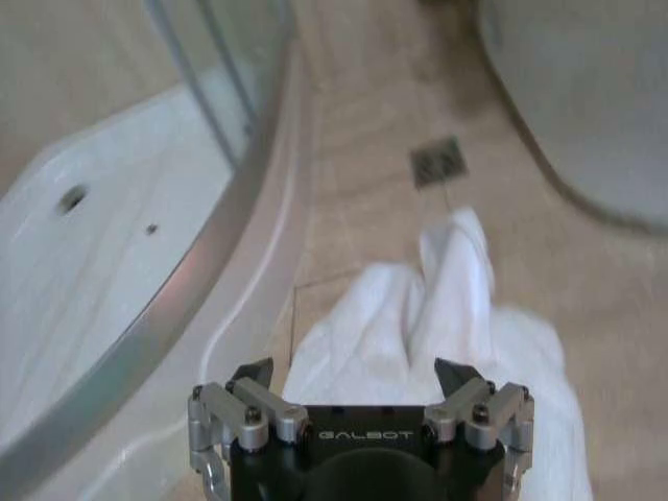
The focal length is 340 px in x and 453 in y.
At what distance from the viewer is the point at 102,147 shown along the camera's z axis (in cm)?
100.5

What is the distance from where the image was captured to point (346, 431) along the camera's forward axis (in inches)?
5.15

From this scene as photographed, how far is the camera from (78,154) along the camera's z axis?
101.9cm

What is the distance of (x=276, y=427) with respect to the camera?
126 millimetres

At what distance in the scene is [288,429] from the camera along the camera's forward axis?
0.122 m

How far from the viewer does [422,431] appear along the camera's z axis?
0.427 feet
